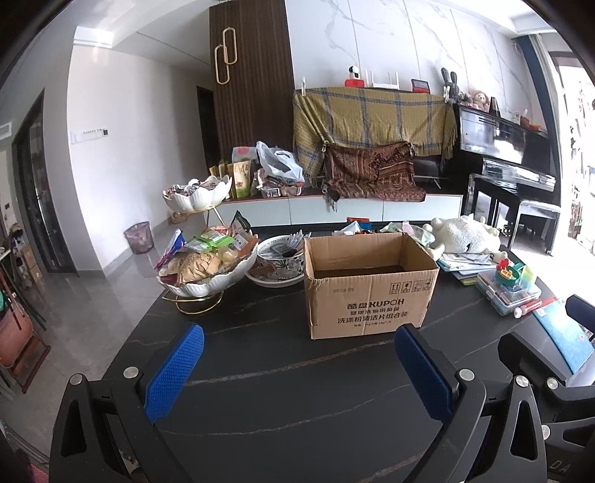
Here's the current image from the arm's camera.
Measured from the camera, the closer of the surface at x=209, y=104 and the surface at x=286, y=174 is the surface at x=286, y=174.
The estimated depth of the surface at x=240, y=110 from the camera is one hundred fifty-seven centimetres.
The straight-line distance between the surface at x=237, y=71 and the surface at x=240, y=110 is thirty-seven centimetres.
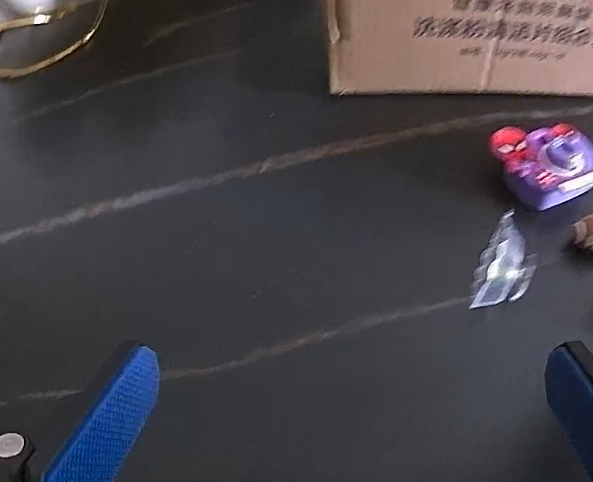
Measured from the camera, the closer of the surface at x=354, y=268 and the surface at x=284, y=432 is the surface at x=284, y=432.
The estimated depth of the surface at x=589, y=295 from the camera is twenty-one centimetres.
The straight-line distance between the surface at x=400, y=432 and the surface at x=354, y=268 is eight centimetres.
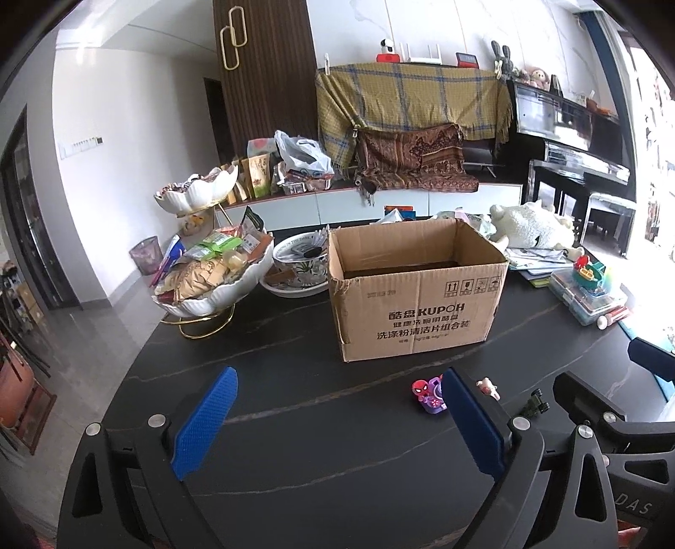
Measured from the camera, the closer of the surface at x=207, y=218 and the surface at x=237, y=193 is the surface at x=237, y=193.
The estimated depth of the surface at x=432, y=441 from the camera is twenty-six centimetres.
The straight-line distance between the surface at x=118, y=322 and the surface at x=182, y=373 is one hundred fifty-nine centimetres.
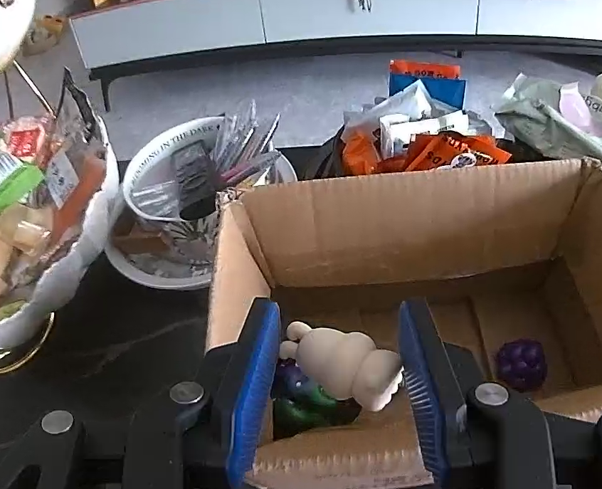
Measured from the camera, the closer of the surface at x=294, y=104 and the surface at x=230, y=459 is the surface at x=230, y=459.
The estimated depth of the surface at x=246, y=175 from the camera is thirty-seven centimetres.
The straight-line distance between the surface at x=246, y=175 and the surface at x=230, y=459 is thirty-two centimetres.
